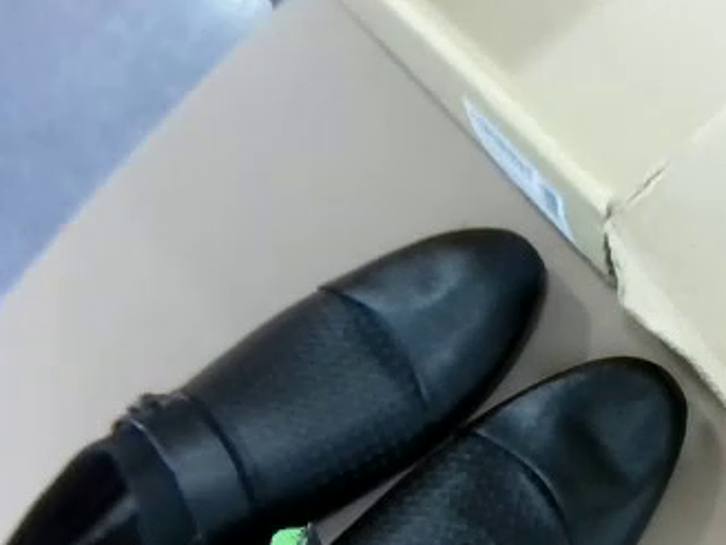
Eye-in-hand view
The segment joining the surface at (583, 371) and the surface at (3, 413) has a length of 32.9 centimetres.
Taking depth into account, the surface at (541, 25) and the surface at (397, 1) are 13.0 centimetres apart.
The camera sees the surface at (583, 371) at a depth of 29.6 centimetres.
Of the two, the surface at (397, 1) and the surface at (3, 413), the one nearest the camera is the surface at (397, 1).
The z-distance from the camera to the surface at (541, 25) is 35.4 centimetres.
The surface at (388, 29) is at a depth of 31.0 centimetres.
From where the picture was taken, the surface at (348, 21) is about 39.7 centimetres away.
